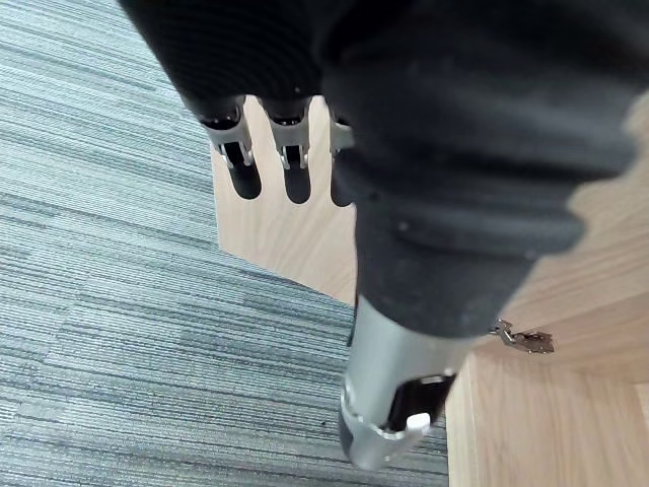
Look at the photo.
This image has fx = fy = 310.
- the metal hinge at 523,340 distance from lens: 16.5 in
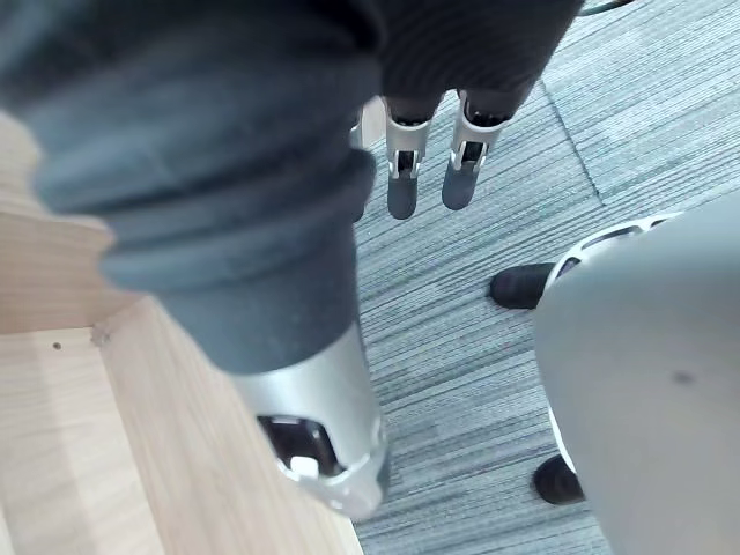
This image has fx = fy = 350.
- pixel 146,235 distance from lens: 1.8 in
